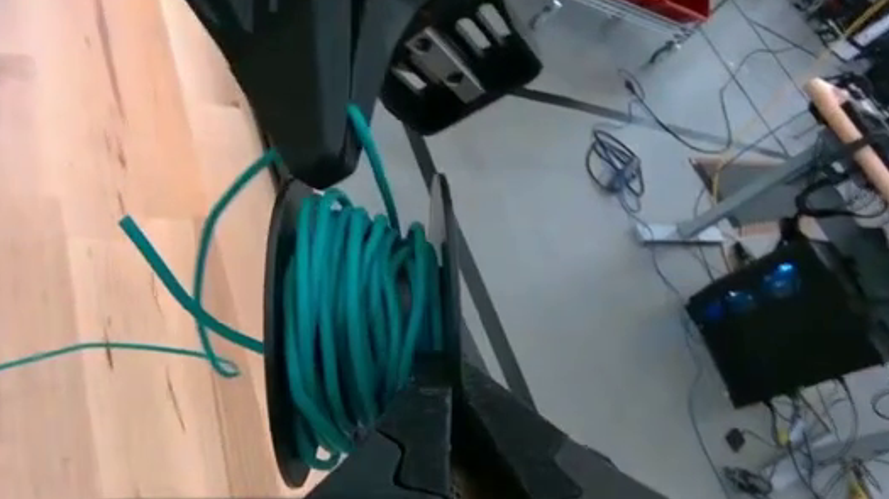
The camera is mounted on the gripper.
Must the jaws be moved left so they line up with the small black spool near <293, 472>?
Yes.
